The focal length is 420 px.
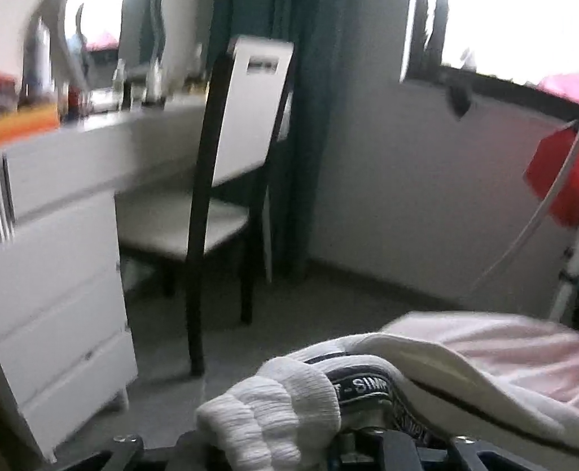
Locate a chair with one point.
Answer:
(230, 188)

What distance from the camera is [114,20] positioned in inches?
43.28

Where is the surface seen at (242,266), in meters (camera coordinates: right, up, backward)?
(-0.160, -0.104, -1.453)

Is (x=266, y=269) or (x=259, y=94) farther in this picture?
(x=266, y=269)

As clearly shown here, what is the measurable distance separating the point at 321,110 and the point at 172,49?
599mm

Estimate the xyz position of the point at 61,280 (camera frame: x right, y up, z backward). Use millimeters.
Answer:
(-458, -74, -763)

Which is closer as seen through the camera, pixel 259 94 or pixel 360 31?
pixel 259 94

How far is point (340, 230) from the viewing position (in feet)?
5.642

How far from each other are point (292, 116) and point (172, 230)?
69.7cm

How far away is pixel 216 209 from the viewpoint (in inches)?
52.49

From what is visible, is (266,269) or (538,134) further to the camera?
(266,269)

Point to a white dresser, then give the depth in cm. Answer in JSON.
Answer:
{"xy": [49, 278], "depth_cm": 73.3}

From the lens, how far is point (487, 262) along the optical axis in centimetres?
146.6

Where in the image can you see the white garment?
(490, 397)

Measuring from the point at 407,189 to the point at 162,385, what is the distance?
1.092 metres

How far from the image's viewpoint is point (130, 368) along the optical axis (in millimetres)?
1007

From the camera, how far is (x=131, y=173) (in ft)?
2.921

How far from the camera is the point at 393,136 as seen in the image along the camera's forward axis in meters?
1.523

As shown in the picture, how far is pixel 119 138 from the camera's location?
83.1 centimetres

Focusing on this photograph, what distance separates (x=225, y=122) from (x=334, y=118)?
74.6 cm
